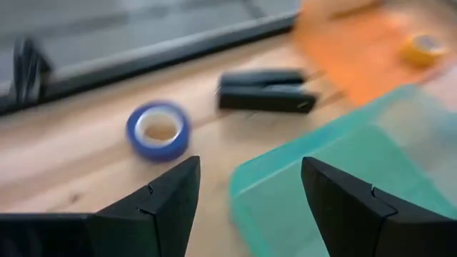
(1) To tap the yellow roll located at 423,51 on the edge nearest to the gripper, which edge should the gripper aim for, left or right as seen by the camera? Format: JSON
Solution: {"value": "left"}
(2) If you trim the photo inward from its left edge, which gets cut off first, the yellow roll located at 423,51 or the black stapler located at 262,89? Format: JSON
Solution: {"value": "the black stapler"}
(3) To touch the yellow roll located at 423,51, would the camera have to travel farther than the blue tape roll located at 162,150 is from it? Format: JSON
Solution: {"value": "yes"}
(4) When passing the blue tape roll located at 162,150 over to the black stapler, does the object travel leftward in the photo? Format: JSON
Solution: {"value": "no"}
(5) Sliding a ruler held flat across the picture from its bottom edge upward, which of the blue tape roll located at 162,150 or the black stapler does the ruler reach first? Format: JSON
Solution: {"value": "the blue tape roll"}
